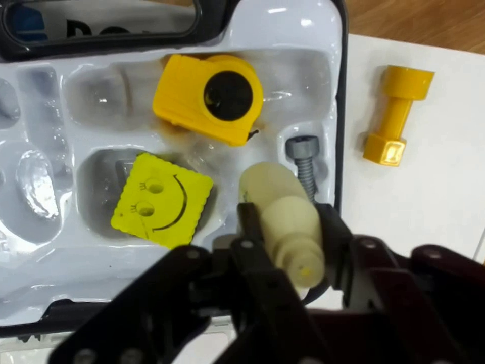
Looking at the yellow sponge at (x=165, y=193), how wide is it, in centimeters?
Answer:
4.9 cm.
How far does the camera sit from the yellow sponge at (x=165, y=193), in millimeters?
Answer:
224 mm.
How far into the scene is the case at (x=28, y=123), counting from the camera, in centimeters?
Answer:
21.9 cm.
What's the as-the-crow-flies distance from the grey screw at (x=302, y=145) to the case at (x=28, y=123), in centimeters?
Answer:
16.4 cm.
